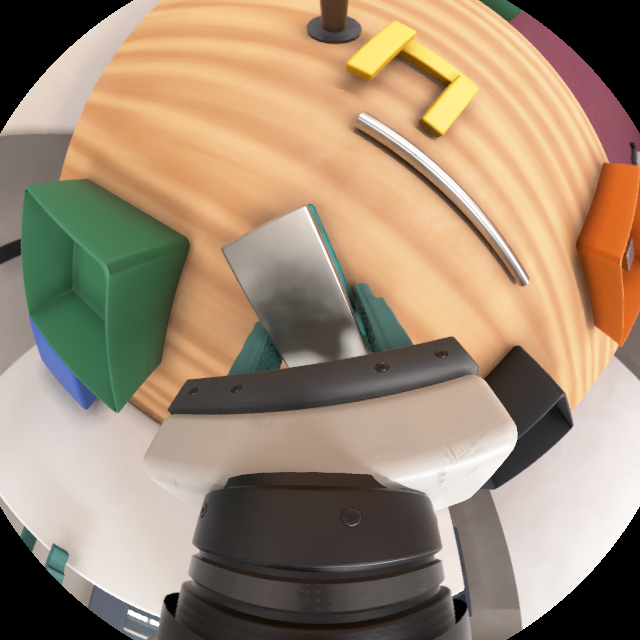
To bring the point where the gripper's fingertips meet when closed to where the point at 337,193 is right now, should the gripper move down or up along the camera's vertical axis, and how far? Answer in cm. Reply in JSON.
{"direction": "up", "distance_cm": 8.6}

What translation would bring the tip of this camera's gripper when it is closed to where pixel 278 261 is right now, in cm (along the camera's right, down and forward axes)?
(-2.2, -1.6, -7.9)

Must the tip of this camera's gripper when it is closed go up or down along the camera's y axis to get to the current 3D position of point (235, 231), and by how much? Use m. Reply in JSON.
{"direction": "up", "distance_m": 0.063}

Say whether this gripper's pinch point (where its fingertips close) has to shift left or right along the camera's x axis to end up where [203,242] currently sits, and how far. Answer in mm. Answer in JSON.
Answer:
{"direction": "left", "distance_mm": 107}

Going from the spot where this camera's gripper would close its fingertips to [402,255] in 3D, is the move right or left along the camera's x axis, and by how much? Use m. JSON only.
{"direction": "right", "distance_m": 0.068}

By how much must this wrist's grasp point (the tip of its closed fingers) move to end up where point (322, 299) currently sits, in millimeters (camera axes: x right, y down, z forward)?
(0, 2, -71)

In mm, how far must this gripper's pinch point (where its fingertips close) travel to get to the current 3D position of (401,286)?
72

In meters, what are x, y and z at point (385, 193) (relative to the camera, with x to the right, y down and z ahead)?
(0.052, -0.100, 0.152)

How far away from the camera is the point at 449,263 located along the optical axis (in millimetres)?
173

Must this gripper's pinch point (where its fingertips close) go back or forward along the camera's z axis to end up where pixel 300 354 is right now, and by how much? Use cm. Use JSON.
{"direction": "back", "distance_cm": 5.5}

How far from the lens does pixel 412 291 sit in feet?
0.614

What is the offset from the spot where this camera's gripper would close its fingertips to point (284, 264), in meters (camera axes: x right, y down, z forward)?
(-0.019, -0.015, -0.078)

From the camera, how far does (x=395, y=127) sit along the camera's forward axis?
0.409 ft

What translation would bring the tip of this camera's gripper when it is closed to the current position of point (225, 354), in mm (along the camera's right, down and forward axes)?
(-105, 51, 43)

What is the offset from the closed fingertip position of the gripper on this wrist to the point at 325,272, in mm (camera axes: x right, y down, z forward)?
(1, -11, -77)

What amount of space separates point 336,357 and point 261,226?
3.28 inches

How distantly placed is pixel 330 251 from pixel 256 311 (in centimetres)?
7.9

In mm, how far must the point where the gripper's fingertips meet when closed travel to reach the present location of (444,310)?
119

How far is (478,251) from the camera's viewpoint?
0.541ft

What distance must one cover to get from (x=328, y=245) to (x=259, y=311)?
79 millimetres
